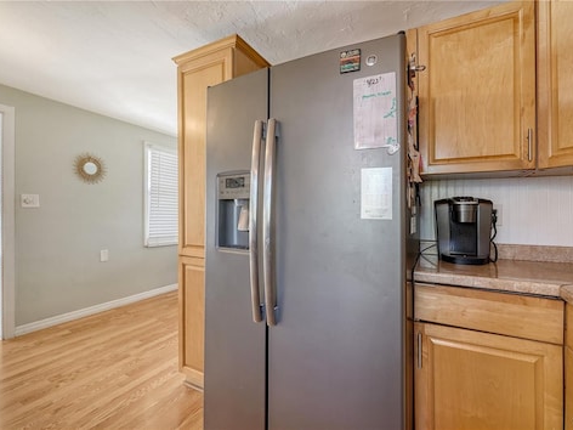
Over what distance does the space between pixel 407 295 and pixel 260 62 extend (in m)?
1.74

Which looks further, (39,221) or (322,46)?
(39,221)

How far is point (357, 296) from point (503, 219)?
44.2 inches

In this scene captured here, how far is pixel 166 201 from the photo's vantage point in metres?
3.95

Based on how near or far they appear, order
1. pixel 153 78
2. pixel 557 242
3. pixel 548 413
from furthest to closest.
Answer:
pixel 153 78, pixel 557 242, pixel 548 413

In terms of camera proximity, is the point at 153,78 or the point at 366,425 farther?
the point at 153,78

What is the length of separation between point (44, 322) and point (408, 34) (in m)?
3.78

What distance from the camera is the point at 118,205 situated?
337 cm

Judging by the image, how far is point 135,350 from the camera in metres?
2.29

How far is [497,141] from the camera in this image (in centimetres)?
128

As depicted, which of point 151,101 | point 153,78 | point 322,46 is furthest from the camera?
point 151,101

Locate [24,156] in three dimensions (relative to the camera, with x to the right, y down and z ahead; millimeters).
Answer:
(-2433, -546, 2572)

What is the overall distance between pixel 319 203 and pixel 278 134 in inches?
13.0

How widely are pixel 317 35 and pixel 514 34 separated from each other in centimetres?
101

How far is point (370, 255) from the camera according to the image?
0.96m

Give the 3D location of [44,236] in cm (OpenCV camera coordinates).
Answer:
(-238, 21, 272)

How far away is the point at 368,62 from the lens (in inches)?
38.5

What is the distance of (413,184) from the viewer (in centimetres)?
125

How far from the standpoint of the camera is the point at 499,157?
1.28 m

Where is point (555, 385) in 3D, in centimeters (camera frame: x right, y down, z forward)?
(90, 57, 93)

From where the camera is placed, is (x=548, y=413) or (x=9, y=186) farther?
(x=9, y=186)

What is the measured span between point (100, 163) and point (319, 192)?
10.3ft

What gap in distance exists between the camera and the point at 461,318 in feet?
3.49
